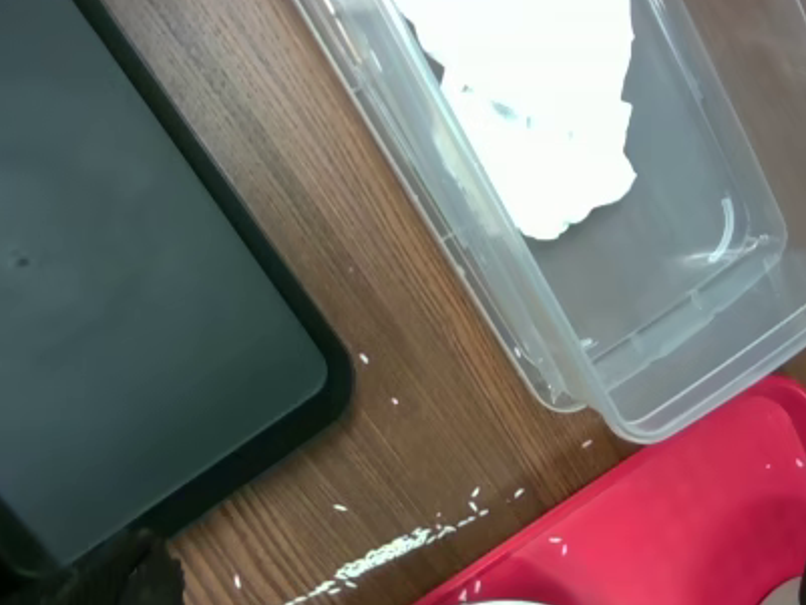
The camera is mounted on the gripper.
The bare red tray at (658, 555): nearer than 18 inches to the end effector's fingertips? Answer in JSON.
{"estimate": true}

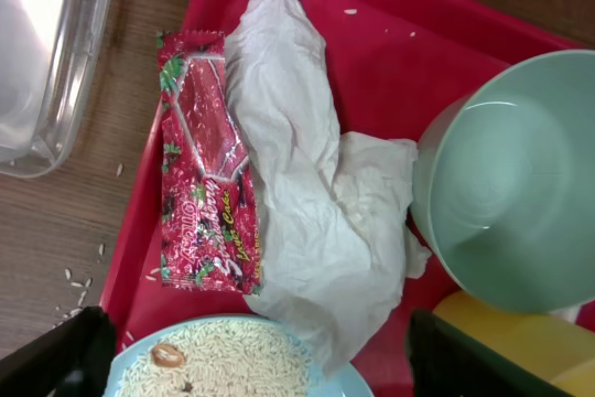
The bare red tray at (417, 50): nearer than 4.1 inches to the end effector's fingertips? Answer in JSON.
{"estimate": false}

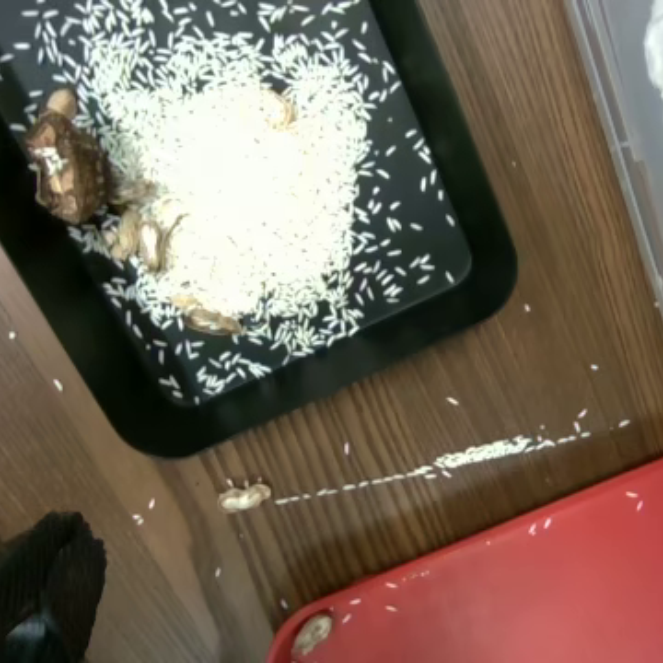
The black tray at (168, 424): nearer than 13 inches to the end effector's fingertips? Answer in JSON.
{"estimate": true}

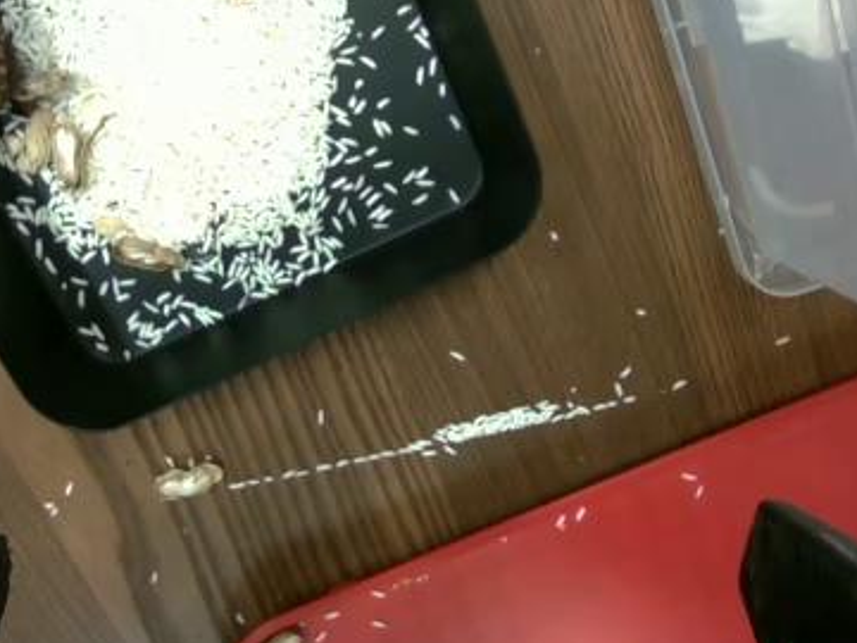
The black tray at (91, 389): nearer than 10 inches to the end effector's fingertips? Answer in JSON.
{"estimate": true}

